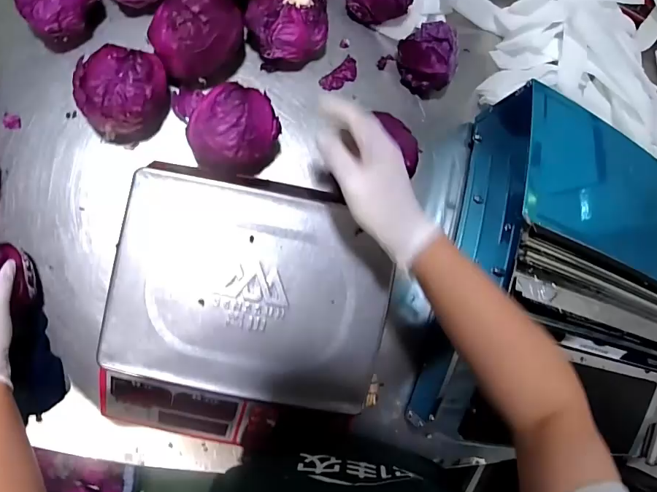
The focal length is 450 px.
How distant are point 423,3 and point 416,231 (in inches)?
16.67

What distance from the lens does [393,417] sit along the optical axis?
23.17 inches

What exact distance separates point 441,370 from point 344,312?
0.202m

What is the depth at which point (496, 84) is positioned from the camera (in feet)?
2.055

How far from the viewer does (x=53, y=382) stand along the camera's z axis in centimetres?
48.2

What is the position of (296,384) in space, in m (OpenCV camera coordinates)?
(-0.030, 0.147, 0.464)

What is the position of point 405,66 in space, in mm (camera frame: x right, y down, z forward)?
(120, -248, 593)

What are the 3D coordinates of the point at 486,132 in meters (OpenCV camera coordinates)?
(0.240, -0.161, 0.622)

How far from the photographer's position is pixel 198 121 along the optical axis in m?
0.472

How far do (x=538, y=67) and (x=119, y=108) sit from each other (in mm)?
641

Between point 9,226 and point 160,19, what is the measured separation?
13.43 inches

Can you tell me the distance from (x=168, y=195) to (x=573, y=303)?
47.4cm

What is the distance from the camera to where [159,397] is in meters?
0.469

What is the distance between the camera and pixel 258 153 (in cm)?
50.6

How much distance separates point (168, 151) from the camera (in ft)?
1.807

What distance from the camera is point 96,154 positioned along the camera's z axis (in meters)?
0.517

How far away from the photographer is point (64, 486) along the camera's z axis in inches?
32.02
